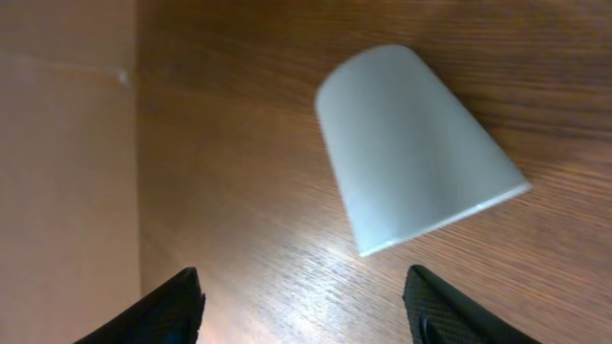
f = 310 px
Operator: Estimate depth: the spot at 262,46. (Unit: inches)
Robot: 10.1 in
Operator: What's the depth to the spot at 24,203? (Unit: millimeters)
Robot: 347 mm
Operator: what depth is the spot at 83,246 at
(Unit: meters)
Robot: 0.405 m
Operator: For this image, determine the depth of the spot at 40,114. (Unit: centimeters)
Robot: 34.0 cm
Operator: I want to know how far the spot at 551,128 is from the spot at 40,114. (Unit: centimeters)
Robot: 45.5 cm
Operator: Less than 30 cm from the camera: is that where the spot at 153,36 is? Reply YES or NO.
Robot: NO
